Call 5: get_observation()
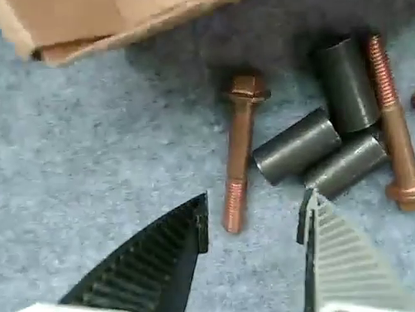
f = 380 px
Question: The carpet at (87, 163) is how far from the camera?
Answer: Looks like 16.0 cm.

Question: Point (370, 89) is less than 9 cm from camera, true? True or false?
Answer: False.

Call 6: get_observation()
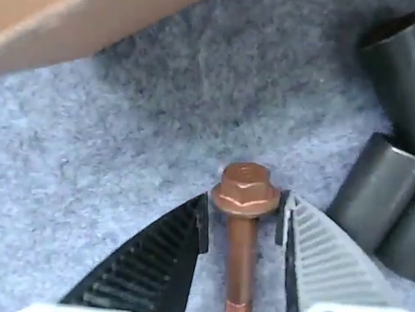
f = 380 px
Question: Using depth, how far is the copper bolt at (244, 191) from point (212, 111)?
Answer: It comes to 2.6 cm.

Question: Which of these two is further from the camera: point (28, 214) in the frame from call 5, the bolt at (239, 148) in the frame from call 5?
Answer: The more distant is point (28, 214) in the frame from call 5.

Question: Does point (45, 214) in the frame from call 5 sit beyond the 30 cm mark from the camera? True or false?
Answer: False.

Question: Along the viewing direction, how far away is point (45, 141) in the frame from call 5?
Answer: It's roughly 15.7 cm from the lens.

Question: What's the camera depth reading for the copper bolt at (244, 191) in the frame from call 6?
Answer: 11.0 cm.

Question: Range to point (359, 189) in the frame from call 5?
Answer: 15.8 cm.

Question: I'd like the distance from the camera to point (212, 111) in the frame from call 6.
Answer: Roughly 11.5 cm from the viewpoint.

